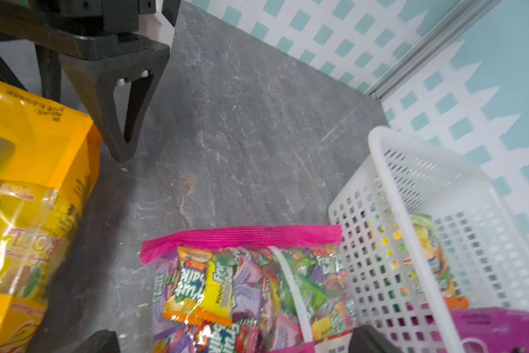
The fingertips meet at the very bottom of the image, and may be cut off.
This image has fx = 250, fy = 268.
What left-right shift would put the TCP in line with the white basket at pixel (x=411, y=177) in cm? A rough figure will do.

right by 23 centimeters

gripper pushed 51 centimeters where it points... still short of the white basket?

no

